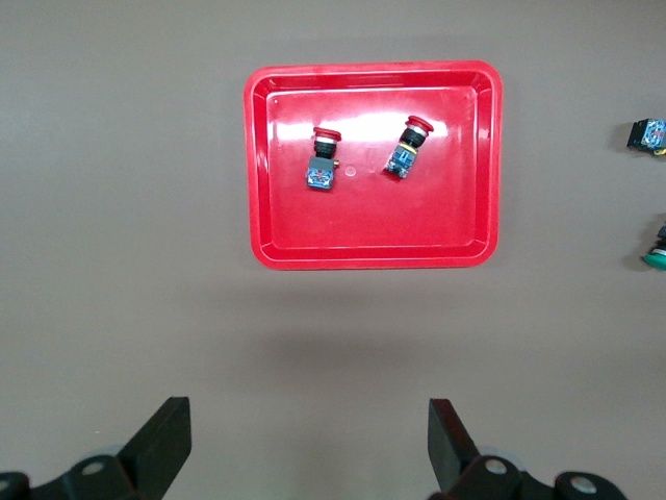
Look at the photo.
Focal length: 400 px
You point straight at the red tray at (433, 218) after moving 145 millimeters to the right and 78 millimeters up.
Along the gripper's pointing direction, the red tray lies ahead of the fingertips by 405 millimeters.
